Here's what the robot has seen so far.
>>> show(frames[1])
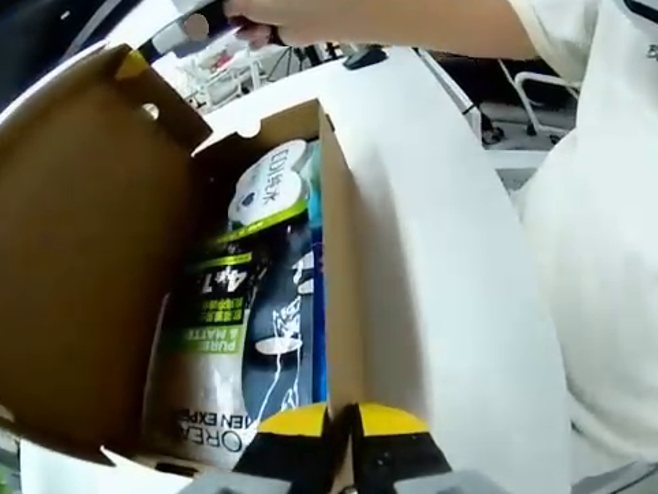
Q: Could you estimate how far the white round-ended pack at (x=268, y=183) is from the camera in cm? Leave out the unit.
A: 23.1
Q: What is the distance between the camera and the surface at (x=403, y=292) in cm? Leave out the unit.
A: 20.4
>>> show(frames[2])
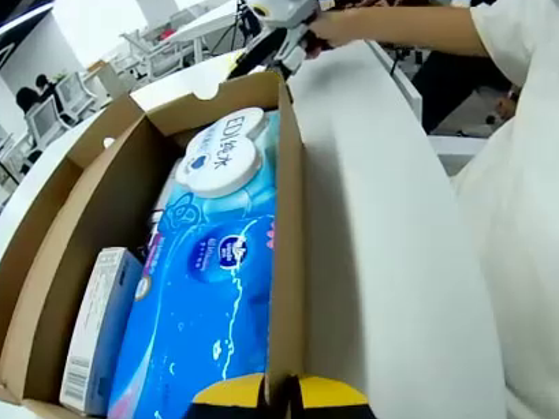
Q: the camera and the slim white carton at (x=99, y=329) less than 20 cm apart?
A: yes
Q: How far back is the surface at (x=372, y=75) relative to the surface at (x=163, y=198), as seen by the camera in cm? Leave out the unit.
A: 14.4
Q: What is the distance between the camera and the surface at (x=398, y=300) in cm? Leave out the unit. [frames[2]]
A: 17.4
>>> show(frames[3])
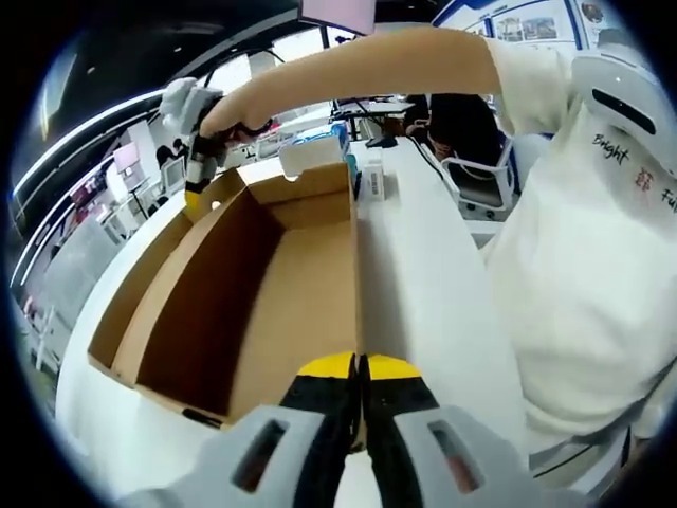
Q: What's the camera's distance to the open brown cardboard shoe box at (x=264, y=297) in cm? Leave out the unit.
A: 23.4
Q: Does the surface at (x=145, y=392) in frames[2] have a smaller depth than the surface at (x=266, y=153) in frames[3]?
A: yes
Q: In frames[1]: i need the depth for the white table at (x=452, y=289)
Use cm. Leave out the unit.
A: 19.0
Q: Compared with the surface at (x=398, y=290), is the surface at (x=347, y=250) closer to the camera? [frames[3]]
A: no
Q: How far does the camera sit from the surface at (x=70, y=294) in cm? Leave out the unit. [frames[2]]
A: 15.2
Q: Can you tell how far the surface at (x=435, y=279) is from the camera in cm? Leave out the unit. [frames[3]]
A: 22.9
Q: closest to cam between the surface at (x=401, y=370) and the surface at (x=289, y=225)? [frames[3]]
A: surface at (x=401, y=370)
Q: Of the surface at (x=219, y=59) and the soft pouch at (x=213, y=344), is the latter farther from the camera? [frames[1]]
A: no
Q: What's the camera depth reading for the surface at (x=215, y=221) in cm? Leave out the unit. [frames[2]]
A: 17.8
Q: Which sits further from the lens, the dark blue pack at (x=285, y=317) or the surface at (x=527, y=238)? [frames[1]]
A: surface at (x=527, y=238)
